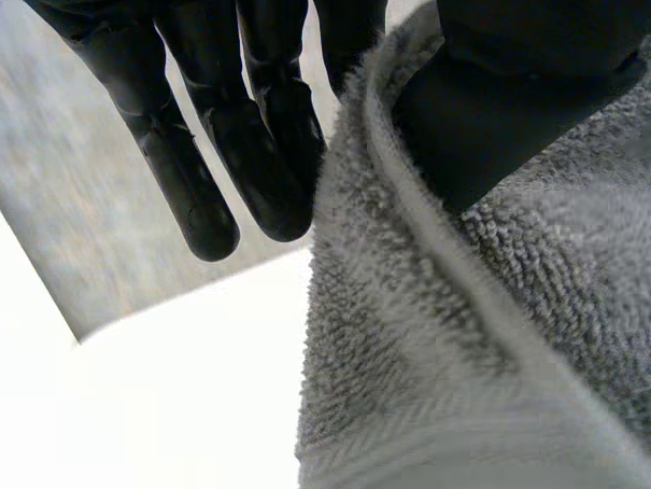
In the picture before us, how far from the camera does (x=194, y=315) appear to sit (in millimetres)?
630

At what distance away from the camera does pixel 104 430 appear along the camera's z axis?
0.441 m

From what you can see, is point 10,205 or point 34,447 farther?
point 10,205

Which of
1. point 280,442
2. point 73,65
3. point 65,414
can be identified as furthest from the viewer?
point 73,65

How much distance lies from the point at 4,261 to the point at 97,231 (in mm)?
122

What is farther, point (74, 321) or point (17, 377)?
point (74, 321)

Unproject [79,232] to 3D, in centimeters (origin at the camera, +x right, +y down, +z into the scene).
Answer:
(-37.4, -1.9, 64.4)

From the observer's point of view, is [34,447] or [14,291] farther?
[14,291]

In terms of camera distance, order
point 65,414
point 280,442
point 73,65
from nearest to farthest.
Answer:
point 280,442 < point 65,414 < point 73,65

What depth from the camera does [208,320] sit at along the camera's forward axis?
599 millimetres

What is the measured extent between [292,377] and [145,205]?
0.376m

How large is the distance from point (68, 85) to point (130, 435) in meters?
0.475

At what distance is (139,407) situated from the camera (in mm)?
462

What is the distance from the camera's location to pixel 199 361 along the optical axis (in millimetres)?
514

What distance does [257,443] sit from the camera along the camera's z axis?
388 millimetres

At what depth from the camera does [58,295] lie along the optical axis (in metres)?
0.659

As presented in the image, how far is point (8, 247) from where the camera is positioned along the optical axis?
58.8 cm

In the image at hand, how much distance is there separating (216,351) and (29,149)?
39.7cm

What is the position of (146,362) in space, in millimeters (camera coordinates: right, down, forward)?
(-229, 151, 543)

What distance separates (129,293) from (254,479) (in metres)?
0.437

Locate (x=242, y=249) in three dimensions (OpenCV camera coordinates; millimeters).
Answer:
(-139, 8, 716)

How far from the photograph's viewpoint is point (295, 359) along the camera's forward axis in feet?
1.573

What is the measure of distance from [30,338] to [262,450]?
14.81 inches
